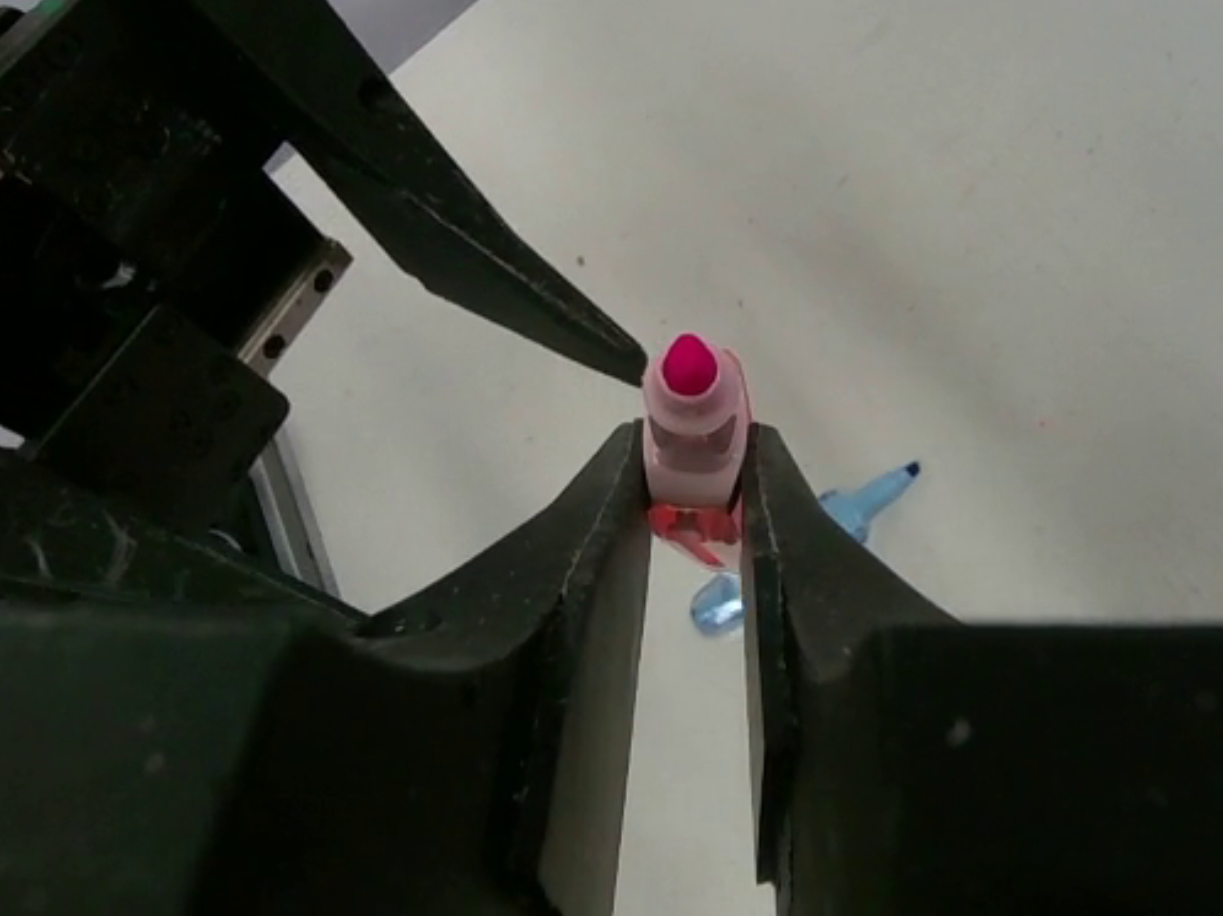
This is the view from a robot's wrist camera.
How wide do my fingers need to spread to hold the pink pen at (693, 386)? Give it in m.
0.014

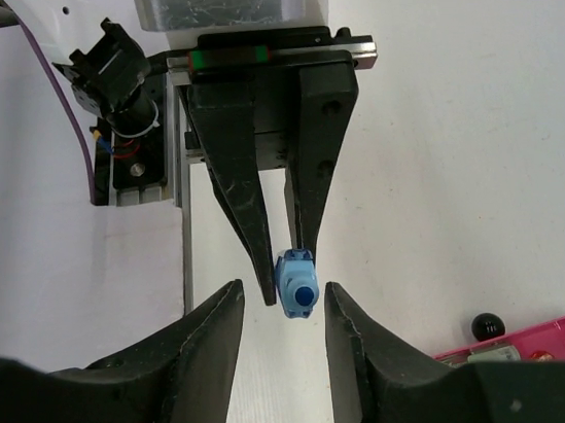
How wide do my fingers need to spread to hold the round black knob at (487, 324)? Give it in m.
0.029

